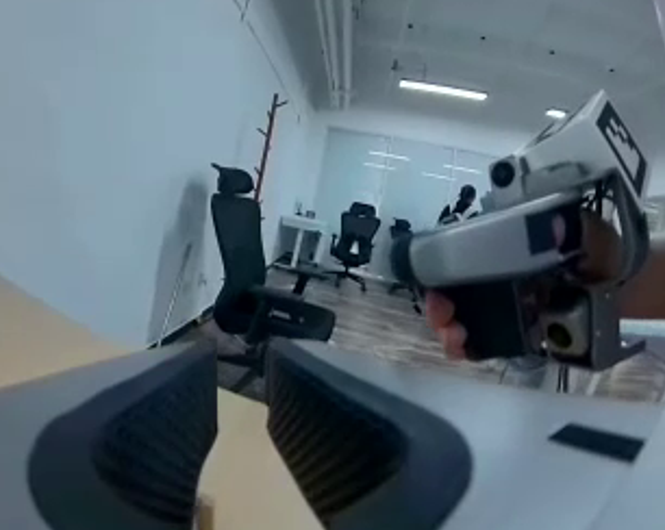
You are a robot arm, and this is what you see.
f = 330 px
Input: From this vantage point, how far off is the point at <429, 261>? Use cm.
Output: 17
Input: Camera-to-point at <103, 350> range? Use cm.
Output: 38
Input: Depth-wise, the point at <316, 87> or the point at <224, 224>: which comes first?
Output: point at <224, 224>
Input: The point at <266, 326> vs the point at <296, 259>, which is nearer the lens?
Output: point at <266, 326>
Input: depth from camera for the point at <244, 155>
Use cm.
Output: 206
Input: How much is the distance from the point at <103, 350> to the point at <244, 155>? Use cm.
Output: 191
Input: Report the point-to-point distance between the point at <266, 326> and the point at <224, 224>. Use cm.
Output: 46
